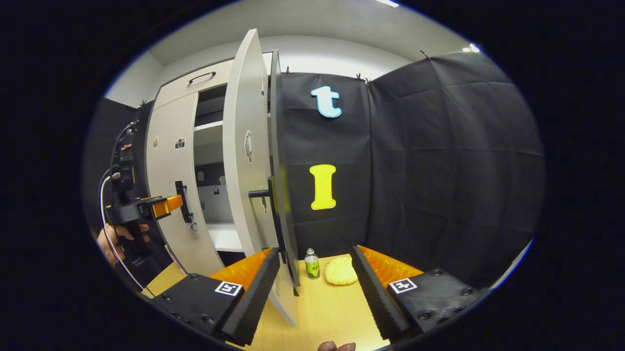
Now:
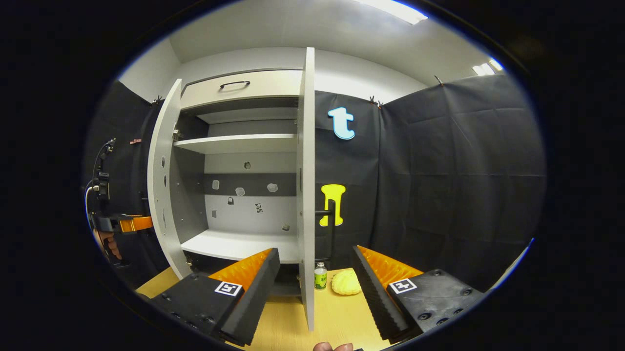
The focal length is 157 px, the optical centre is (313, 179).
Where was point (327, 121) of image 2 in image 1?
[311, 101]
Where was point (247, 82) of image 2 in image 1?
[213, 73]
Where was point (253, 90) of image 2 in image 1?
[218, 79]
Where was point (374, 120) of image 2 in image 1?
[363, 96]
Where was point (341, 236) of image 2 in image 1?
[335, 220]
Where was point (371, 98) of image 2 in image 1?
[357, 76]
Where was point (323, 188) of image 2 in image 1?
[311, 169]
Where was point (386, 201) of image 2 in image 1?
[381, 180]
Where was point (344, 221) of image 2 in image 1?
[337, 203]
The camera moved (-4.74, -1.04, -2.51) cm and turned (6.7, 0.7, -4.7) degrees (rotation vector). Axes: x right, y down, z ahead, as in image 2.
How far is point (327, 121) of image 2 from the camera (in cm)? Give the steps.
Same point in image 1: (311, 101)
Lens distortion: too large to triangulate
Estimated depth ≈ 59.7 cm
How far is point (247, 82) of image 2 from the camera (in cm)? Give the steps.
Same point in image 1: (213, 73)
Lens distortion: too large to triangulate
Estimated depth ≈ 23.4 cm
